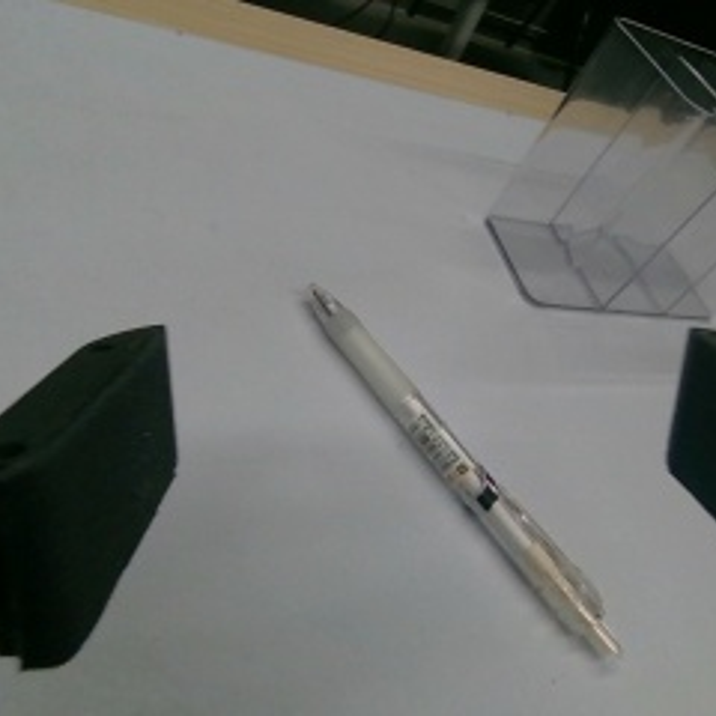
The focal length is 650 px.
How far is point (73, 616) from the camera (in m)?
0.070
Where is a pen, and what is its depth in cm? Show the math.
Position in the image: (574, 601)
Edges: (310, 293), (617, 651)
Apparent size = √((617 − 310)² + (651 − 293)²) = 472 px
Actual size ≈ 14.8 cm
Depth = focal length × actual size / apparent size = 650 × 14.8 / 472 = 20.4 cm
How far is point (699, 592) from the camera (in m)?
0.221
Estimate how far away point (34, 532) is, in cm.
6.4
